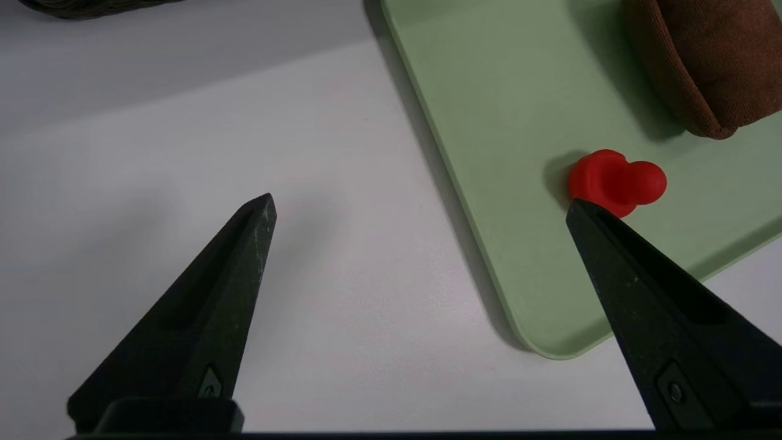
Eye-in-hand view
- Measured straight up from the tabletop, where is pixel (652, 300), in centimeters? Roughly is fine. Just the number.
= 15
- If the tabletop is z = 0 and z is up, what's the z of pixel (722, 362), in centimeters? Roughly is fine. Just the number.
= 17
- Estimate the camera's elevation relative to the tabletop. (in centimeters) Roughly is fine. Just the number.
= 22
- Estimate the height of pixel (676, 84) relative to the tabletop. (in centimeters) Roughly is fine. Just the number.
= 3
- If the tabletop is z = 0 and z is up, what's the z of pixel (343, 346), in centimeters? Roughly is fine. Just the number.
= 0
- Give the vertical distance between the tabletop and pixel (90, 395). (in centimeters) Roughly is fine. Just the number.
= 15
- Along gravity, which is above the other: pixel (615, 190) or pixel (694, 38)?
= pixel (694, 38)
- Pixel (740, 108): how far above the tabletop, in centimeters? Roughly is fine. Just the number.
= 5
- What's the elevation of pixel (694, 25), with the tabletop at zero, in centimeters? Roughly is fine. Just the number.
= 5
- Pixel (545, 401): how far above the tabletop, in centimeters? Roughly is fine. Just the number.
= 0
